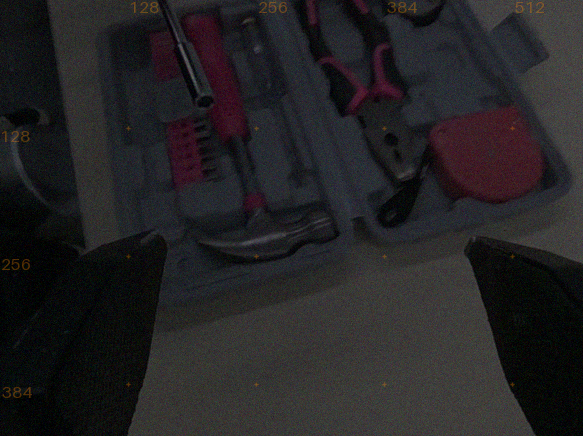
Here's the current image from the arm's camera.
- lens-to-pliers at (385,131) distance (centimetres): 26.0
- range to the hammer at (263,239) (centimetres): 23.7
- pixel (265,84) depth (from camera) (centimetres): 28.1
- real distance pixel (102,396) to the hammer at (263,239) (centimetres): 17.2
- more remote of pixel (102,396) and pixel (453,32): pixel (453,32)
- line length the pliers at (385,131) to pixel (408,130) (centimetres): 1.4
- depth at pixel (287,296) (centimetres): 23.6
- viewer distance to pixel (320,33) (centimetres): 29.2
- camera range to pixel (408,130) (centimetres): 26.1
